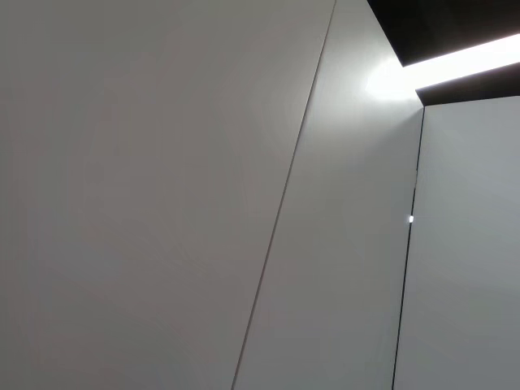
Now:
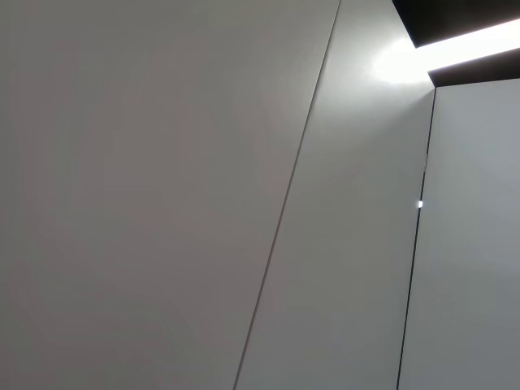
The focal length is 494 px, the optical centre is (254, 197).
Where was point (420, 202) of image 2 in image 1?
[411, 217]
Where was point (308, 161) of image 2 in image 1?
[299, 178]
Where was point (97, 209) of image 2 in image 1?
[95, 226]
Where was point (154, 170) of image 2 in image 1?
[150, 188]
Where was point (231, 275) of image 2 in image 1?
[224, 290]
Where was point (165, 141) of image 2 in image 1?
[160, 161]
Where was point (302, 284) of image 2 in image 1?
[295, 298]
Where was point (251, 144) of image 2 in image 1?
[244, 162]
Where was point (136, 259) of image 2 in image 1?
[132, 274]
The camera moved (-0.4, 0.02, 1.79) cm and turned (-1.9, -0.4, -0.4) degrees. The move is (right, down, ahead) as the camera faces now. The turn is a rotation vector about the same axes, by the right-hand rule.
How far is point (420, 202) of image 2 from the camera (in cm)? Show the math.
In image 1: (411, 217)
Lens distortion: small
With the camera's turn undone = (411, 217) rotated by (1.9, 0.4, 0.4) degrees = (415, 202)
Disparity in x = 415 − 420 = -5 px, too small to triangulate
Estimated depth ≈ 93.6 cm
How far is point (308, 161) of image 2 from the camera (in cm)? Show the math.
In image 1: (299, 178)
Lens distortion: small
With the camera's turn undone = (299, 178) rotated by (1.9, 0.4, 0.4) degrees = (303, 162)
Disparity in x = 303 − 308 = -5 px, too small to triangulate
Estimated depth ≈ 62.5 cm
